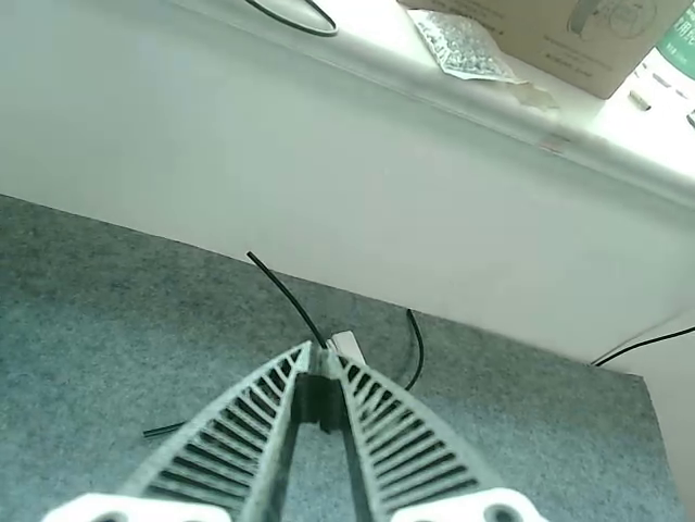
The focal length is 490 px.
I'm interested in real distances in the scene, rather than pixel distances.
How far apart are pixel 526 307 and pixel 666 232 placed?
15.0cm

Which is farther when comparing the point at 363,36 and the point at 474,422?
the point at 474,422

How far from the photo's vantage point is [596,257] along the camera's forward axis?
0.47 metres

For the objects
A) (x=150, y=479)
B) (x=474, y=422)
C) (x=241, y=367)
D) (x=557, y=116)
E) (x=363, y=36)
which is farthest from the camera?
(x=474, y=422)

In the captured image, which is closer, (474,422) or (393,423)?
(393,423)

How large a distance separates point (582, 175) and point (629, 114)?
0.193 feet

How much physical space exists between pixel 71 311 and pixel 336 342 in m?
0.22

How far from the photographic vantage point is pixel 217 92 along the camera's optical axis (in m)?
0.36

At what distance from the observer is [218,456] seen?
0.09 metres

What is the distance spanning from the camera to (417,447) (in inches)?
3.80

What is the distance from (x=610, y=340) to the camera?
22.18 inches

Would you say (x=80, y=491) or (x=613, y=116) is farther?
(x=613, y=116)

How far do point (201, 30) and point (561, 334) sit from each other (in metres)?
0.47

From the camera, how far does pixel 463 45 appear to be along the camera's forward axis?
0.31m

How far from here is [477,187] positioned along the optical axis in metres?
0.41

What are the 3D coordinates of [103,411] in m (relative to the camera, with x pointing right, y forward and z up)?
(-0.191, 0.365, -0.111)

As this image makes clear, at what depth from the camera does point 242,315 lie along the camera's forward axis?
45.9cm

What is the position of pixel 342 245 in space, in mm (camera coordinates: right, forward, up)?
(-17, 472, 16)

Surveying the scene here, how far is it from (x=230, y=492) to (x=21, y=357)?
1.205 ft

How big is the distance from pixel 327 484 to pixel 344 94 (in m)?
0.30

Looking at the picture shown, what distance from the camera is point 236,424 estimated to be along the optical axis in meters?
0.10

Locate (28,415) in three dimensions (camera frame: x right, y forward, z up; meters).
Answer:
(-0.235, 0.346, -0.109)

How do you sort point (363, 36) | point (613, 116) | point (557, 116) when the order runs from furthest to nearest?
point (613, 116)
point (557, 116)
point (363, 36)
